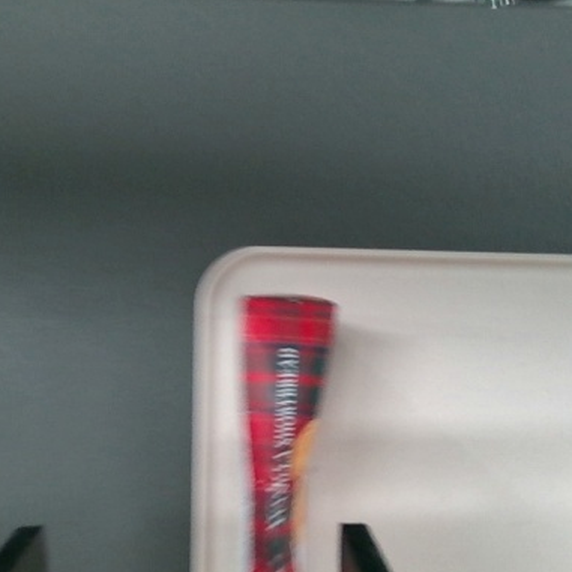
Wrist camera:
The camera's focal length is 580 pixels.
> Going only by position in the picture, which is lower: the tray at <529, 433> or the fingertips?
the fingertips
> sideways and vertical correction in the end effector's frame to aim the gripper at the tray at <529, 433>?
right: 0.188 metres, down: 0.026 metres
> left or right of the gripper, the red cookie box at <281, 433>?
right
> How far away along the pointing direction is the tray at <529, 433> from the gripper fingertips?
roughly 0.174 metres
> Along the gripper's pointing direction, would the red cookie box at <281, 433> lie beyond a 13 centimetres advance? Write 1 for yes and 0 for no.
0
